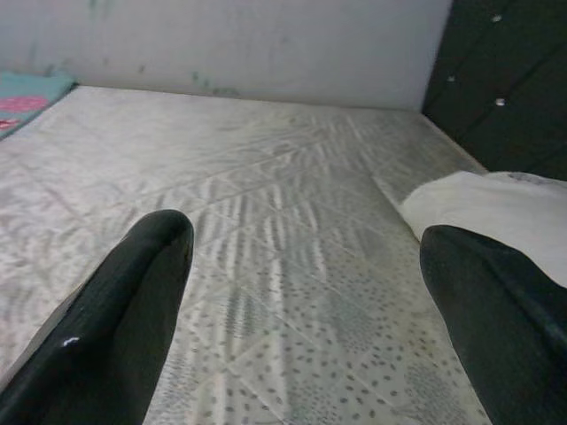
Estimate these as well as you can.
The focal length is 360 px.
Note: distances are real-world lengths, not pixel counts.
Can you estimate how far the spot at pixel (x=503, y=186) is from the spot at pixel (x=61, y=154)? 88.0 centimetres
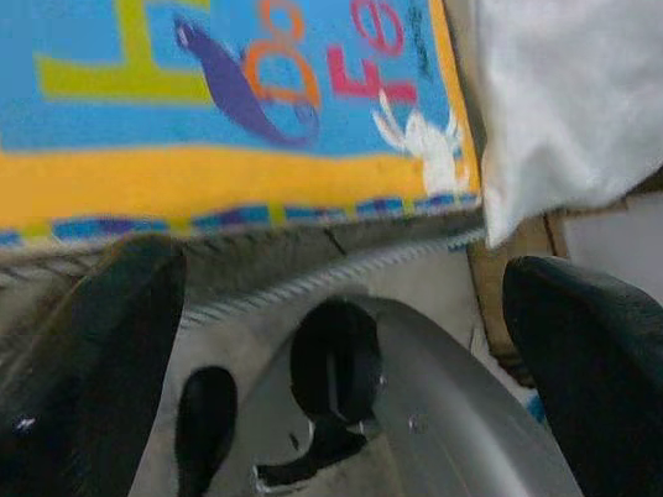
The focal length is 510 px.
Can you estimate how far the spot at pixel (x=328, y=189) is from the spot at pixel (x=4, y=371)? 12.0 centimetres
